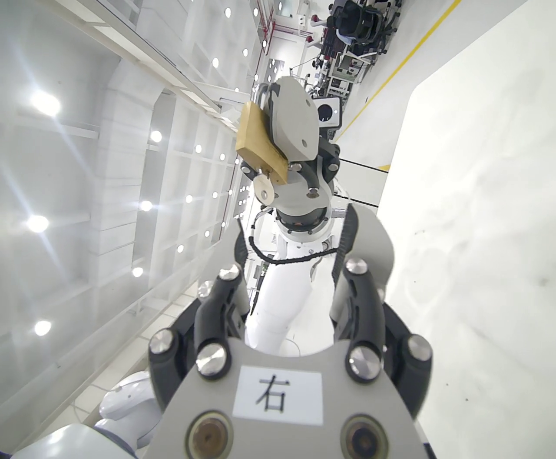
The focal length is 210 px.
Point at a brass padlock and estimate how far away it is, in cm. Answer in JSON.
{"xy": [258, 141], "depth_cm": 11.7}
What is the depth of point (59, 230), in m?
2.621
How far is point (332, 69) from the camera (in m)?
4.113
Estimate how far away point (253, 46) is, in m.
5.321
